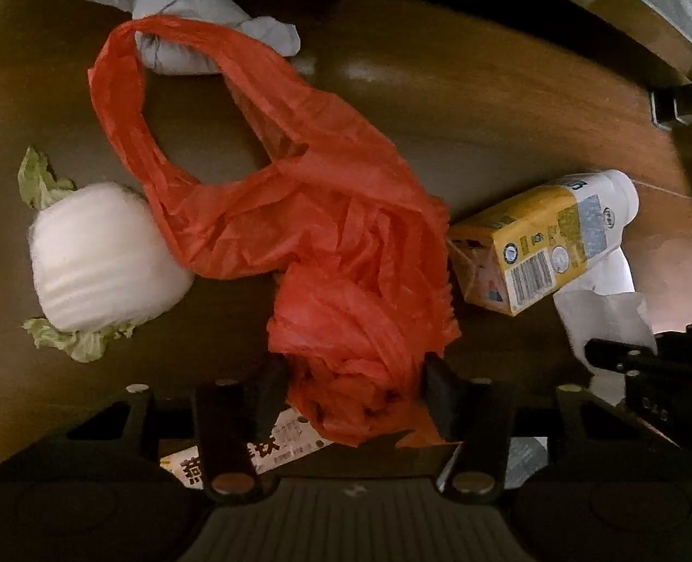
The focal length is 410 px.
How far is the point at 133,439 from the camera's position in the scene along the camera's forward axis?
71 mm

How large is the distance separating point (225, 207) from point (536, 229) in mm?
139

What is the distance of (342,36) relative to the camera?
0.183 metres

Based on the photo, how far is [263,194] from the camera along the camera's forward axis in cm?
13.8

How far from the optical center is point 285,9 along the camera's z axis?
17.3 cm

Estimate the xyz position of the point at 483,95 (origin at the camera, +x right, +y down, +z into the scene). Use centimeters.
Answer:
(7.9, -10.7, 21.1)

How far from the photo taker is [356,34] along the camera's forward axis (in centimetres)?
18.5

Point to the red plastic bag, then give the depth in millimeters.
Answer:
[303,206], 135 millimeters

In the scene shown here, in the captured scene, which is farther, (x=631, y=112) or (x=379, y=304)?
(x=631, y=112)

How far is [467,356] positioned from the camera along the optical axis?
23.1 cm

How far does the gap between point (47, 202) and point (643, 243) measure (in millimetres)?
400

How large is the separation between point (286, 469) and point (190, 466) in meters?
0.053

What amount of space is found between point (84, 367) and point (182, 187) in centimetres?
10.6

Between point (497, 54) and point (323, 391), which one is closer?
point (323, 391)

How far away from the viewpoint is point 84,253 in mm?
147

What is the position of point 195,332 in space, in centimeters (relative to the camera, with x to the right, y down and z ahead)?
(-7.2, 2.5, 18.5)

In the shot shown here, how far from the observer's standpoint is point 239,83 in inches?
4.87

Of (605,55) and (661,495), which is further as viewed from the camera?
(605,55)
